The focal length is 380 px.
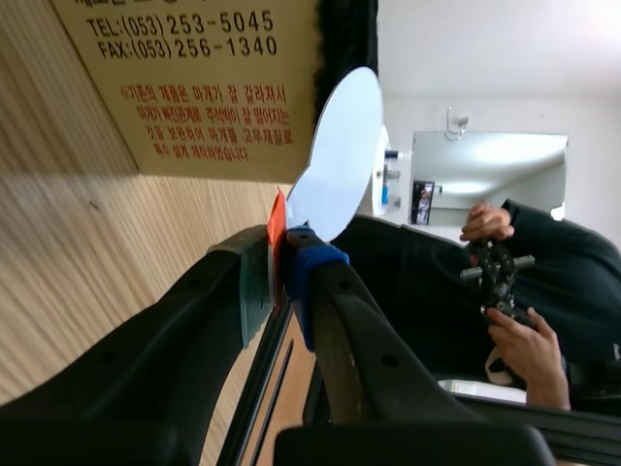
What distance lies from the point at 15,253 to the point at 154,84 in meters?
0.084

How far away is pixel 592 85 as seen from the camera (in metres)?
2.080

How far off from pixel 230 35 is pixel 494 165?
3020 millimetres

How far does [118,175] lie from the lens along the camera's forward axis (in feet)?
0.593

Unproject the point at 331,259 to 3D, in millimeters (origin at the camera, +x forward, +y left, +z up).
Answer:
(103, -4, -8)

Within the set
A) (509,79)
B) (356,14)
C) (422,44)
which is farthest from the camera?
(509,79)

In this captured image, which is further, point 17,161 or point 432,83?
point 432,83

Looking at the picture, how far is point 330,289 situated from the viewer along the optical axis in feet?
0.294

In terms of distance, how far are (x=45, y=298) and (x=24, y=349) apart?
21 mm

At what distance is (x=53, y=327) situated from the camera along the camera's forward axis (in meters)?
0.164

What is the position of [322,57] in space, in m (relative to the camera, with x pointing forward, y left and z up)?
(0.127, -0.002, 0.058)

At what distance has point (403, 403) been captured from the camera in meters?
0.058

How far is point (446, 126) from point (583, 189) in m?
0.928

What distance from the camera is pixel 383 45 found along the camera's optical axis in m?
1.918

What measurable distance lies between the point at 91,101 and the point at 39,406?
144 mm

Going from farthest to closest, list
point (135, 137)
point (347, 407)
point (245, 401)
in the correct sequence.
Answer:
1. point (245, 401)
2. point (135, 137)
3. point (347, 407)

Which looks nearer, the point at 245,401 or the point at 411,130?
the point at 245,401

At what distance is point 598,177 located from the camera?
7.546ft

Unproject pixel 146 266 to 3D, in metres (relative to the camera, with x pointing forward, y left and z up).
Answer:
(0.211, 0.095, -0.020)

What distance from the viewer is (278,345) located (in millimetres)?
474

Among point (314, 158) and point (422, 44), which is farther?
point (422, 44)

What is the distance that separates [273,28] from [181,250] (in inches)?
6.23

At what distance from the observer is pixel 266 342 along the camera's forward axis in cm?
44.7
